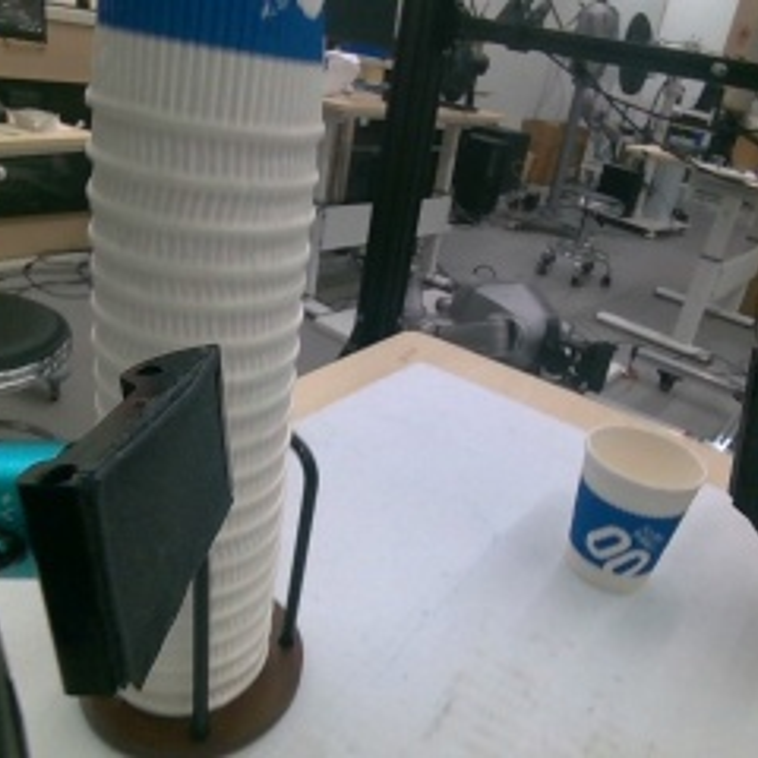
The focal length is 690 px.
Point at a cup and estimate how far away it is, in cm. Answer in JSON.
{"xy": [639, 481], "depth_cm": 41.1}
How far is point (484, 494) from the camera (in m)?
0.53
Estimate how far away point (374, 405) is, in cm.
63.1
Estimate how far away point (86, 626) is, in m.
0.07
